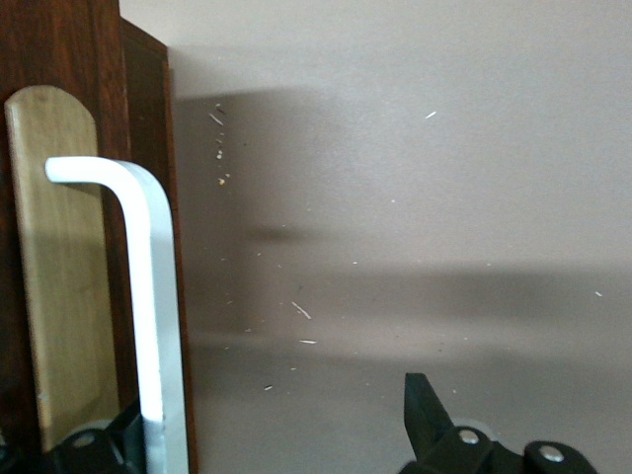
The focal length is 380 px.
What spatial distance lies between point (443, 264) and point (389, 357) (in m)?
0.07

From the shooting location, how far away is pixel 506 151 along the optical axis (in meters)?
0.22

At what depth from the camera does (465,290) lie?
0.777ft

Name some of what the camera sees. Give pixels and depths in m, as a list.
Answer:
- white handle (153, 326): 0.110 m

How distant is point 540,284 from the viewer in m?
0.23

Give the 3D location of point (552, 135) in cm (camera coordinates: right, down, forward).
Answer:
(13.2, -6.0, 21.5)

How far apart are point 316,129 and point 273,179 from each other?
0.141ft

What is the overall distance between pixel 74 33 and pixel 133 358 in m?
0.12

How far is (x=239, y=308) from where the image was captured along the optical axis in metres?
0.27

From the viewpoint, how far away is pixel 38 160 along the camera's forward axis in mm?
119

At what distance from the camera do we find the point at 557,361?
0.23 m

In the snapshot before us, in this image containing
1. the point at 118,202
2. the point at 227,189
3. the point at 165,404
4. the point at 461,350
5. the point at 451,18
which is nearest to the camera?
the point at 165,404

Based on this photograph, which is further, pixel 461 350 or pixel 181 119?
pixel 181 119

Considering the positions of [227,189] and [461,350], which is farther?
[227,189]

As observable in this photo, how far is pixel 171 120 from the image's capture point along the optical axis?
0.867 ft

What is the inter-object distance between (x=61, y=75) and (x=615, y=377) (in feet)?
1.02

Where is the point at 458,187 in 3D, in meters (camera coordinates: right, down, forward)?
(0.084, -0.033, 0.230)

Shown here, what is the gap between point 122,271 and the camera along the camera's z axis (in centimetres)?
14.9
